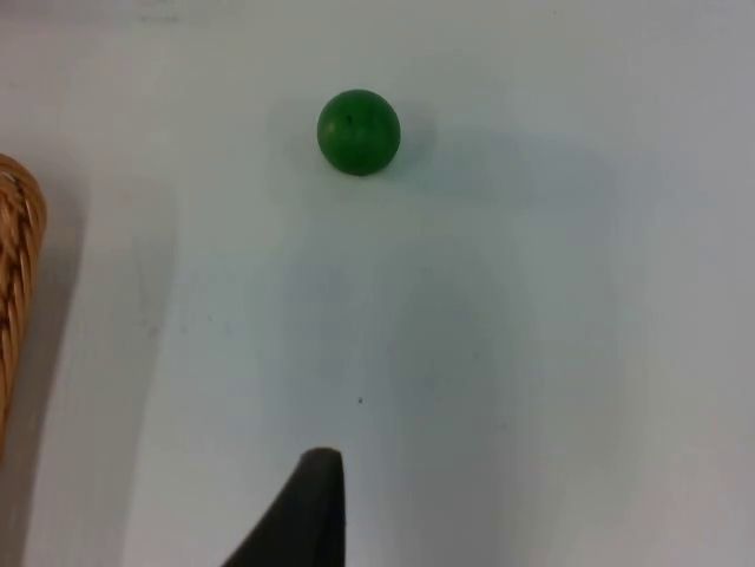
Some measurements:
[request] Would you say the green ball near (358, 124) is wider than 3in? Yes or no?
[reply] No.
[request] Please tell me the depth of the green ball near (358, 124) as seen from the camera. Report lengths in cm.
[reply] 36.6
